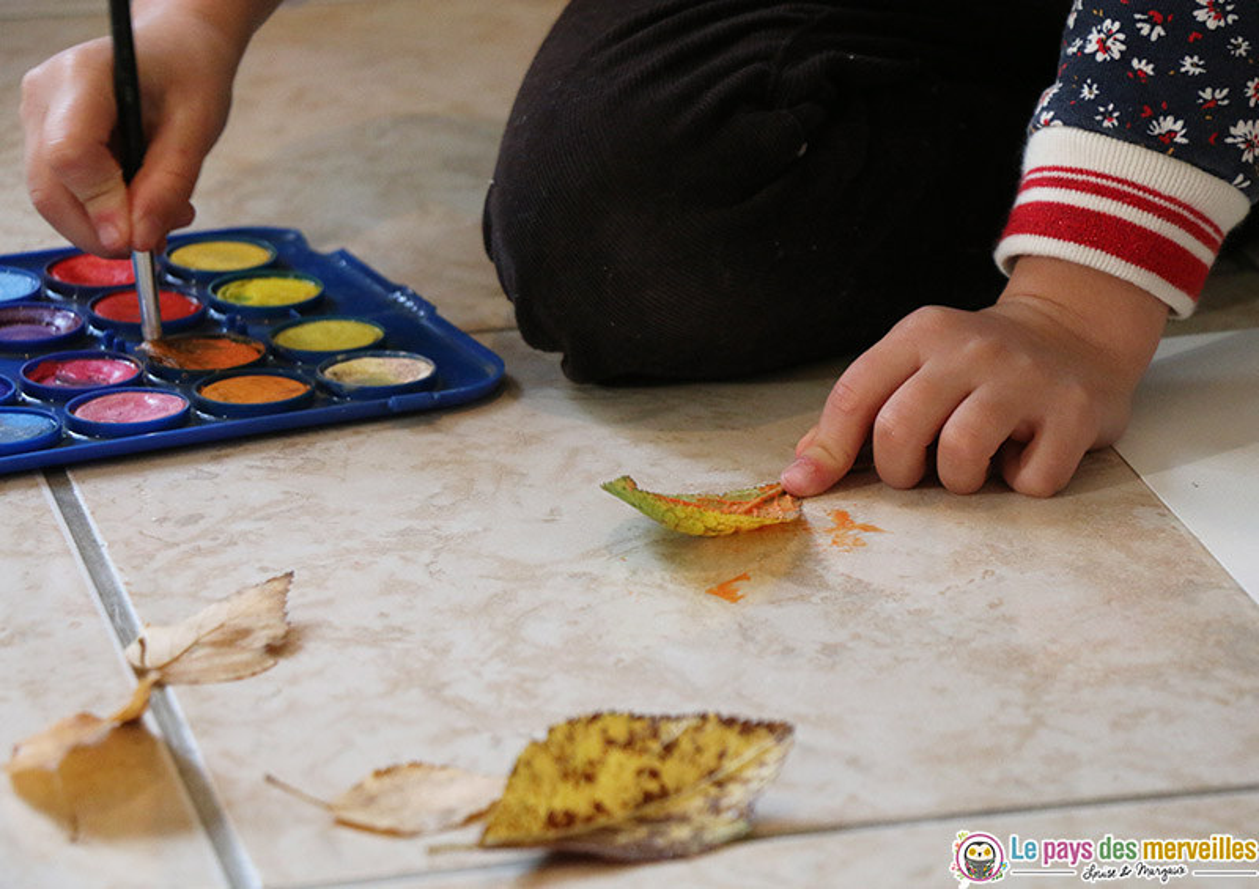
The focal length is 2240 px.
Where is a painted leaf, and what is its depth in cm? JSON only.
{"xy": [638, 785], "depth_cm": 45.5}
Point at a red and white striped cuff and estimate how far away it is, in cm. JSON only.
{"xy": [1119, 214], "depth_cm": 57.9}
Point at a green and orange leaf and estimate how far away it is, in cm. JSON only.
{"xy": [710, 507], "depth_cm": 55.9}
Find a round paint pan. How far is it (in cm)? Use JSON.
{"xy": [200, 354], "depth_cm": 64.6}
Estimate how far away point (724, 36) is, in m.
0.663
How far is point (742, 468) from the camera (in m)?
0.598
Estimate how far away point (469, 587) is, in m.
0.534
